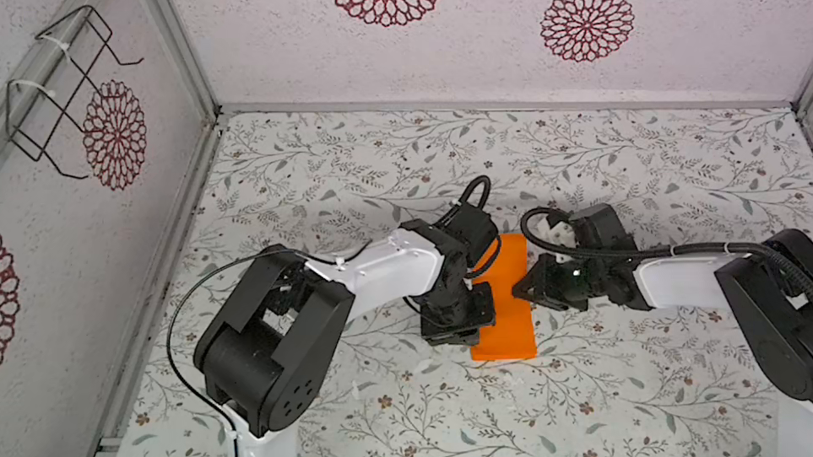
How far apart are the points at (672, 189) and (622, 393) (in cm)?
39.0
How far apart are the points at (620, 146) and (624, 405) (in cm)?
48.6
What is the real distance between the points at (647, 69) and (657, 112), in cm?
8.7
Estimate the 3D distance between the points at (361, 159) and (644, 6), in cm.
58.0
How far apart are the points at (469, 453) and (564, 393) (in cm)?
15.3
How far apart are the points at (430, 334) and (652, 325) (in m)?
0.34
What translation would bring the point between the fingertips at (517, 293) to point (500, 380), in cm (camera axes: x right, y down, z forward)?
-3.0, 10.7, -8.9
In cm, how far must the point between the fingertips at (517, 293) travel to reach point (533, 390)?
15.4
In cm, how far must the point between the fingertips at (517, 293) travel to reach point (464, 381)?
16.2
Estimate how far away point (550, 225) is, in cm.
95.2
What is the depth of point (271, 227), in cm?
106.3
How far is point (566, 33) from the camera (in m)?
1.17
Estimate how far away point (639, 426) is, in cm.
85.7
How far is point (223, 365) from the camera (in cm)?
50.8
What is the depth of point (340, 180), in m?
1.13
